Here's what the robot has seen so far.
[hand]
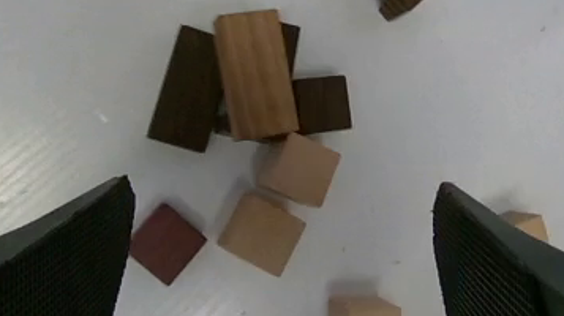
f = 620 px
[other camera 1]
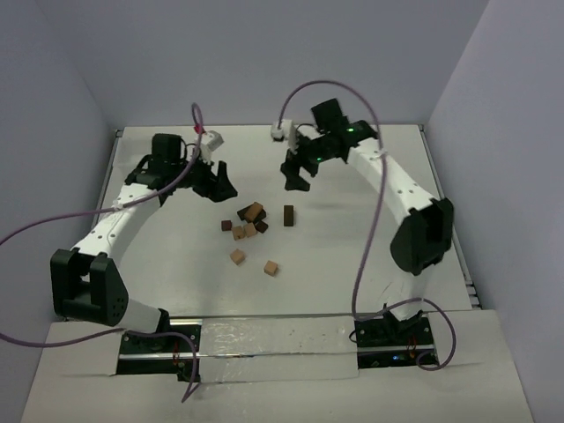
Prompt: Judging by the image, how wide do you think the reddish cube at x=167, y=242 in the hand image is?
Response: 2.9 cm.

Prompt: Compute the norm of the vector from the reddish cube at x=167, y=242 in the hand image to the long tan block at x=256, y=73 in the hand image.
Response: 9.3 cm.

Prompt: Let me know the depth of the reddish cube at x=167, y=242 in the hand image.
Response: 30.0 cm.

